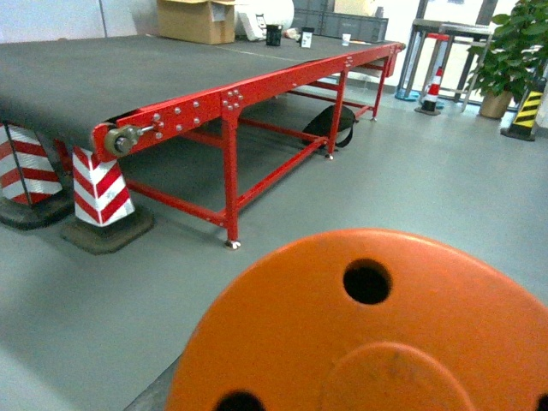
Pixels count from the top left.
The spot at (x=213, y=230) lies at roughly 188 cm from the camera.
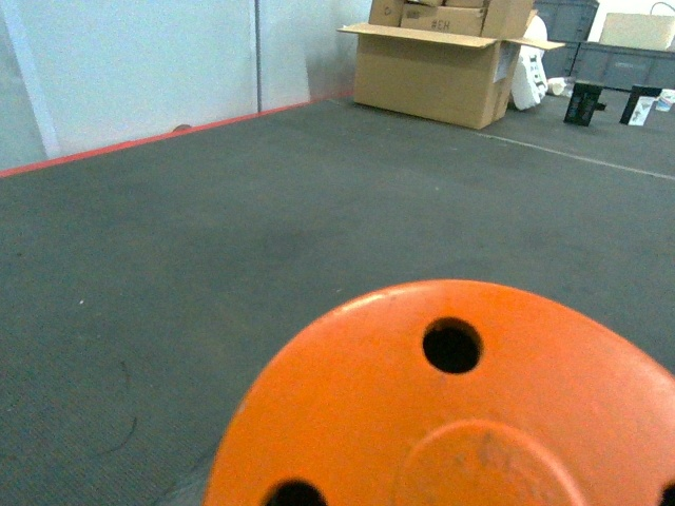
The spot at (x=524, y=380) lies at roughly 7 cm from the camera.
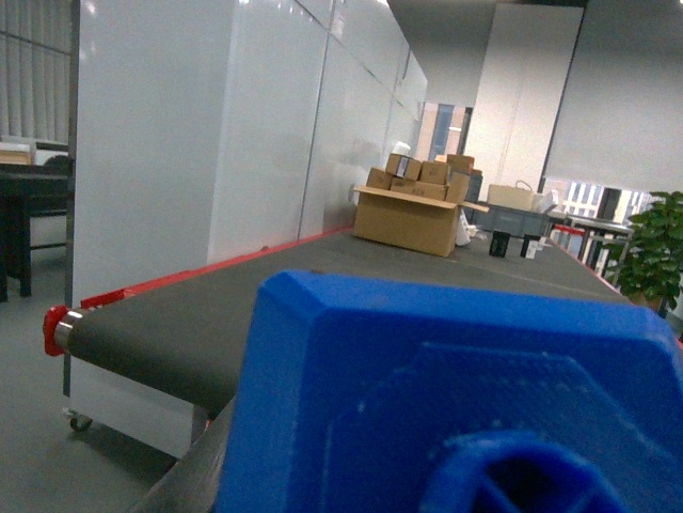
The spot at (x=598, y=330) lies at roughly 7 cm from the camera.
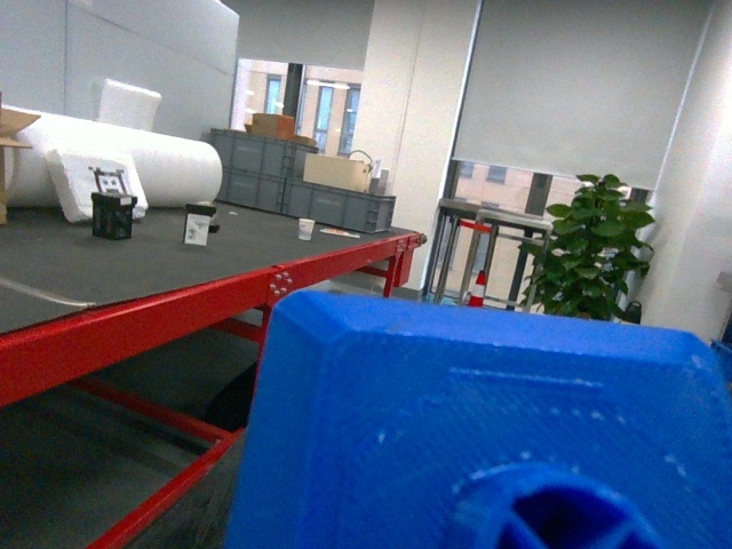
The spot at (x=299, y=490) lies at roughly 8 cm from the camera.
